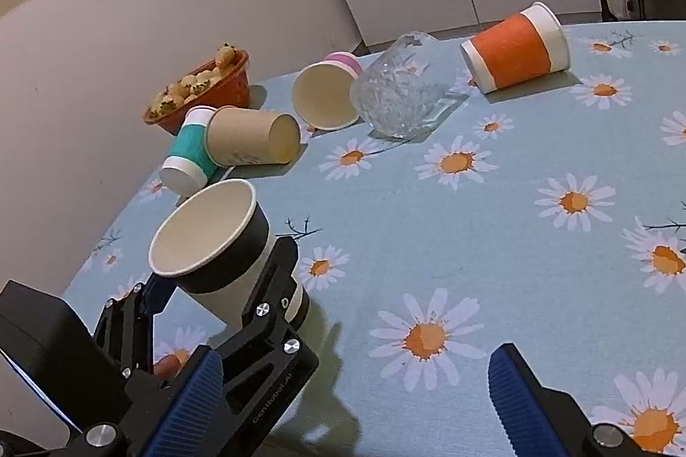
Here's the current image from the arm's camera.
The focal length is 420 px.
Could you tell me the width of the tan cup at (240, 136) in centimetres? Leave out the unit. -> 5.7
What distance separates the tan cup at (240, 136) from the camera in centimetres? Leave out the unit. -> 40.6
